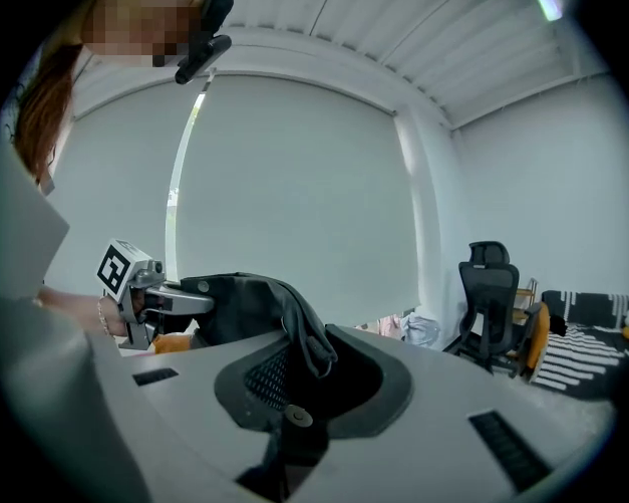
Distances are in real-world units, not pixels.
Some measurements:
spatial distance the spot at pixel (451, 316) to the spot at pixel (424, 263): 67.6 cm
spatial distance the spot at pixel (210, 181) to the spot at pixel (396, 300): 150.7 cm
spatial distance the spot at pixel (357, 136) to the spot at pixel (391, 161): 37.3 cm
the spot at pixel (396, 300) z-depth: 109.2 cm
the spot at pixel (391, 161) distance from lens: 112.6 cm
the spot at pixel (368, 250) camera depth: 101.0 cm
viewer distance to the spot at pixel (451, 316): 111.2 cm
